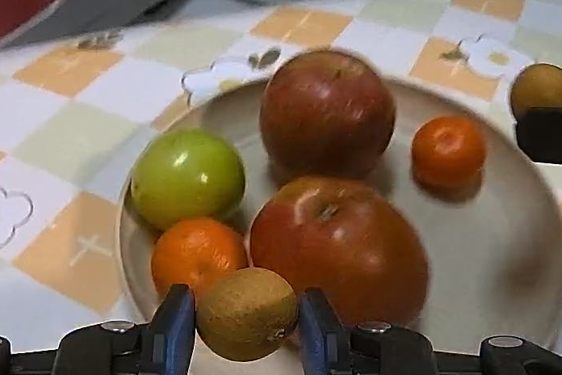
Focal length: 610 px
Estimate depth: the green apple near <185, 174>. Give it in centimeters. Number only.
24.1

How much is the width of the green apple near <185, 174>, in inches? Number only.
1.9

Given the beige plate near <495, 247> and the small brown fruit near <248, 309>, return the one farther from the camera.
beige plate

